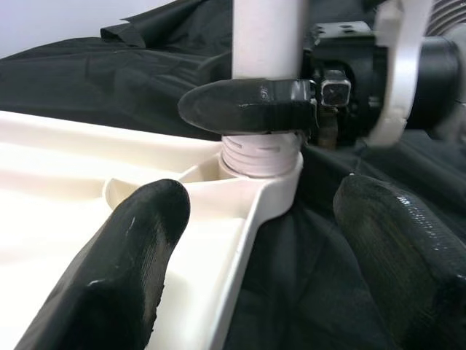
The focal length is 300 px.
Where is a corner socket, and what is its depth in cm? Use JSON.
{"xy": [262, 157], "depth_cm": 17.6}
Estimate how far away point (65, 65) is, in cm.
37.7
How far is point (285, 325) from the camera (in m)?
0.149
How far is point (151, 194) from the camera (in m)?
0.084
